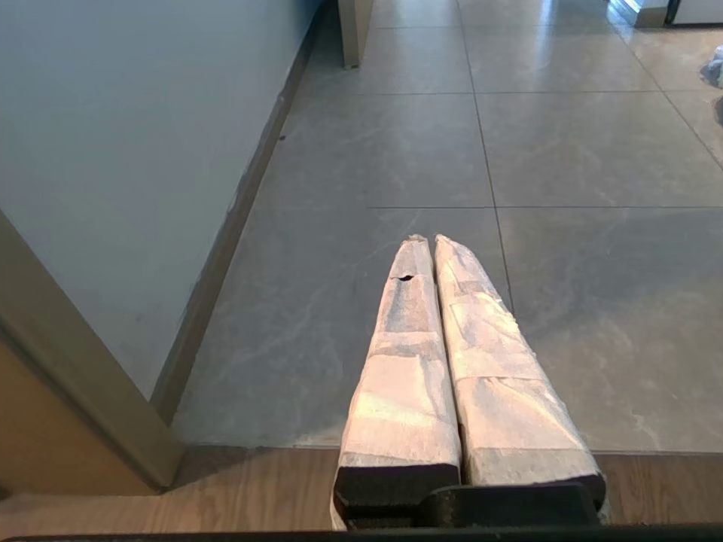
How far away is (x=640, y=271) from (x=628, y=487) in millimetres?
477

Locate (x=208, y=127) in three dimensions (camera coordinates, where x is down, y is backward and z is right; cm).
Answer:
(-28.5, -99.6, -30.2)

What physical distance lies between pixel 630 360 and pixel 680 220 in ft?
1.496

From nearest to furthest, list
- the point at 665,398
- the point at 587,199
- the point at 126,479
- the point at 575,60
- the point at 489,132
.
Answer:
1. the point at 126,479
2. the point at 665,398
3. the point at 587,199
4. the point at 489,132
5. the point at 575,60

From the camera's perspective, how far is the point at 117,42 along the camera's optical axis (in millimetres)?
682

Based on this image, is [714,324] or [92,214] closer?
[92,214]

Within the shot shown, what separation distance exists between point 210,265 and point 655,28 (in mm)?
2003

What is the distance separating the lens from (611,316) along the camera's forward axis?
0.914 metres

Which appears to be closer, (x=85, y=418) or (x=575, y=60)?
(x=85, y=418)

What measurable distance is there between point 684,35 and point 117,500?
234.3cm

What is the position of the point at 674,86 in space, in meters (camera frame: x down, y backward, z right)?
(-0.611, -1.563, 1.033)

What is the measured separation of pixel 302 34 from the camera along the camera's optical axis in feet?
6.064

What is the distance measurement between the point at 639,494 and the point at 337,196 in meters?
0.894

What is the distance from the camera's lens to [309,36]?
1941 millimetres

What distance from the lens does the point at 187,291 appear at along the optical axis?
897mm

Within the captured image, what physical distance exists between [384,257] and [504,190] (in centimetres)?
38.2

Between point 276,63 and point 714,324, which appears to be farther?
point 276,63

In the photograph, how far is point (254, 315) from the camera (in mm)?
982

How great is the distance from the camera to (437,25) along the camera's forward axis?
2.069 meters

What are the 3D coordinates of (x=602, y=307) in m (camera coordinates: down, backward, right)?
(0.072, -0.931, 0.470)

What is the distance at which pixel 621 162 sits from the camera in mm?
1270

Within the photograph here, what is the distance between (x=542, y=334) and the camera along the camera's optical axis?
0.896 m

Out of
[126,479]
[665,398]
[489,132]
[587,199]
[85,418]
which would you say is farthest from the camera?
[489,132]
